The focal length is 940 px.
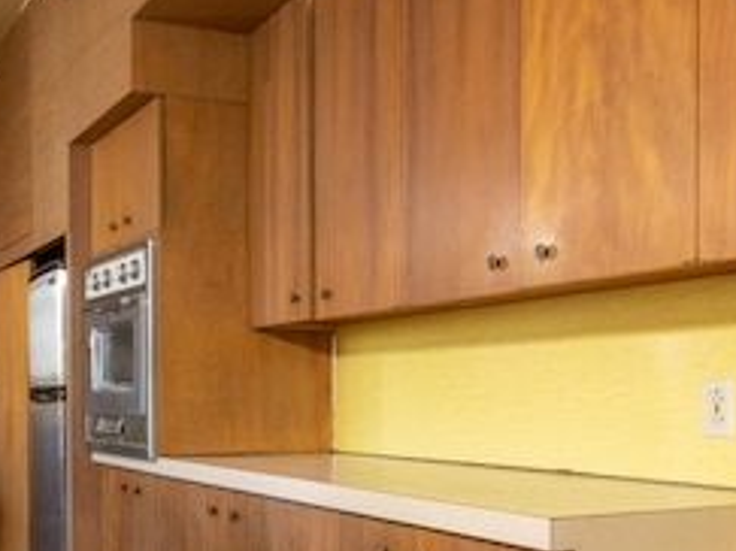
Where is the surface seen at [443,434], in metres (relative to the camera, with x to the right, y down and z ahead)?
(0.19, 0.44, 2.65)

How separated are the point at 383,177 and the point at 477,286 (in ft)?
1.44

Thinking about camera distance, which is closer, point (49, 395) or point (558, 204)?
point (558, 204)

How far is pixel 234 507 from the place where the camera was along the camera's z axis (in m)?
2.38

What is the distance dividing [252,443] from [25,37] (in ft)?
6.87

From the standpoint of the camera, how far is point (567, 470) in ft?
7.54

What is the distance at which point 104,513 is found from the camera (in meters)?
3.17

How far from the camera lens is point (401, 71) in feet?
8.03

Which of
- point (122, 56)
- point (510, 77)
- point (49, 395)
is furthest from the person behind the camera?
point (49, 395)

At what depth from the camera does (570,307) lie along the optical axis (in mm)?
2350

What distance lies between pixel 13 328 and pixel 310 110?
201 centimetres

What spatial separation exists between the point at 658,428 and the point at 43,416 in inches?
95.7

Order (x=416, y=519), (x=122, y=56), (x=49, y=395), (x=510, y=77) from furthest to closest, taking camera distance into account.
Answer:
(x=49, y=395) > (x=122, y=56) > (x=510, y=77) > (x=416, y=519)

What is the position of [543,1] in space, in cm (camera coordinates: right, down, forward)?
(32, -52, 207)

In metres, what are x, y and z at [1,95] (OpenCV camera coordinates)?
(-1.68, -0.84, 4.25)

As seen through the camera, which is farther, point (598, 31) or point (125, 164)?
point (125, 164)

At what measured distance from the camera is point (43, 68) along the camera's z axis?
3637 millimetres

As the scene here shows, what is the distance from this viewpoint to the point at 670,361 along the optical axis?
6.95 feet

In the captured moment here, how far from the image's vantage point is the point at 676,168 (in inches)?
71.1

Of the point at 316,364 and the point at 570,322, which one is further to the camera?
the point at 316,364

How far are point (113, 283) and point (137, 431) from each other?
0.53 meters

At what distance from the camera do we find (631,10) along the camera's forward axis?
6.26 feet

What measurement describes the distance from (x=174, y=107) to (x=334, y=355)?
93 cm
